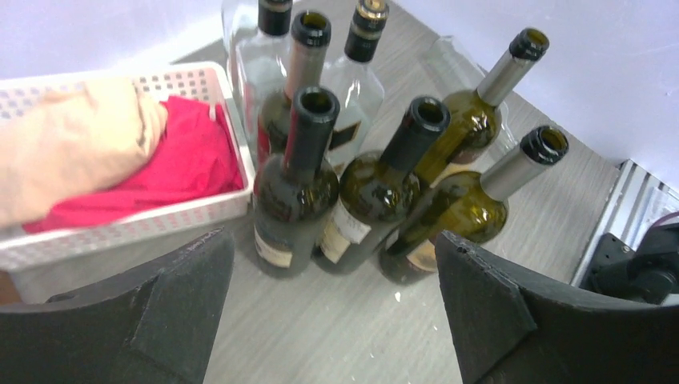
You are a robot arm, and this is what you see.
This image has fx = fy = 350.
If the column index for the wine bottle at (460, 207) were accidentally copied from the green labelled bottle at (310, 30), would it be too small or too large, with columns numbered left to right? -> too small
In a swap of the wine bottle at (460, 207) and the green labelled bottle at (310, 30), is the green labelled bottle at (310, 30)'s trip across the image toward the left or right? -> right
